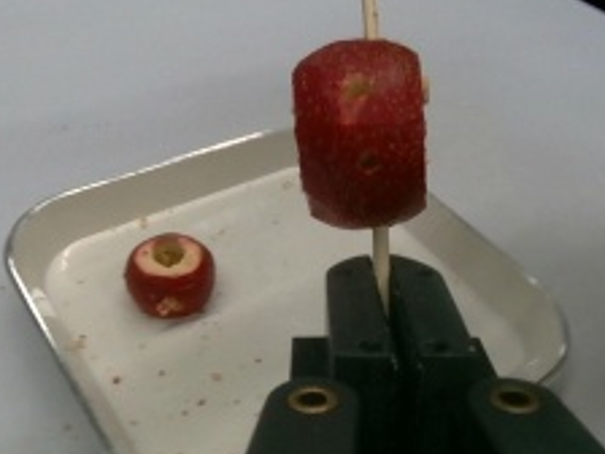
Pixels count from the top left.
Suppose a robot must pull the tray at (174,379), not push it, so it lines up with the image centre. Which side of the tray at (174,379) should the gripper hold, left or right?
Right

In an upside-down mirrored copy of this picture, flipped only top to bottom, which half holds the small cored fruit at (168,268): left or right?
Left

